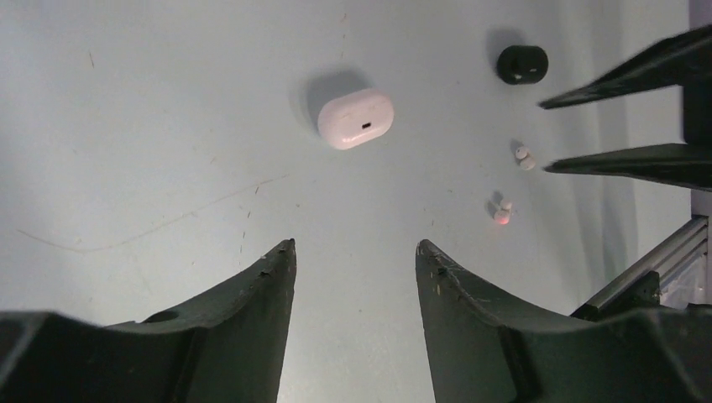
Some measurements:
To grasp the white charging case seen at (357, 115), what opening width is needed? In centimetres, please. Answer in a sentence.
The physical width of the white charging case seen at (357, 115) comes out to 3.8 cm.
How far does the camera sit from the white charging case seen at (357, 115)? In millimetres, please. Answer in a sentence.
The white charging case seen at (357, 115) lies at roughly 282 mm from the camera.
